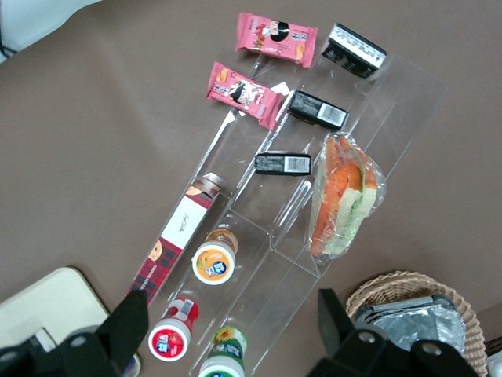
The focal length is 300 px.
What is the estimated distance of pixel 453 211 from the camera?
1.742ft

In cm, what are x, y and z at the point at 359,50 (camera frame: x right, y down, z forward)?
(13.1, -17.2, 37.3)

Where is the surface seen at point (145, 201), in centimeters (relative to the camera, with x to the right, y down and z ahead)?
(-20.4, 2.3, 56.5)

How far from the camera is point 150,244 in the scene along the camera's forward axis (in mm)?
575

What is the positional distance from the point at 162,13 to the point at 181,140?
0.22 m

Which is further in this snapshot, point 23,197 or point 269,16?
point 23,197

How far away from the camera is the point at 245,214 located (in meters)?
0.55

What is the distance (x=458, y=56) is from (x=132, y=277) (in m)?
0.70

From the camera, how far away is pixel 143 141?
0.55 meters

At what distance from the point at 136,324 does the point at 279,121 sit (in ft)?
1.45

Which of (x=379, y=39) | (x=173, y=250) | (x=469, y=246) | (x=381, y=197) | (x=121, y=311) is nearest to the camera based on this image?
(x=121, y=311)

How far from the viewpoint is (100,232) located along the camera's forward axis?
0.58m

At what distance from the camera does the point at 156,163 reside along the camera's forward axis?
55.4cm

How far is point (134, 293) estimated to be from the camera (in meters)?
0.13

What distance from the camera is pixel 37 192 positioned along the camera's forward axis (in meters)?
0.58

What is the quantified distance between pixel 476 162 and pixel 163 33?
0.59m

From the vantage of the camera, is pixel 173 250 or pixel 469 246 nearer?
pixel 173 250

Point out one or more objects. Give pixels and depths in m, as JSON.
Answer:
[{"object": "tray", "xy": [55, 298], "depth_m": 0.598}]
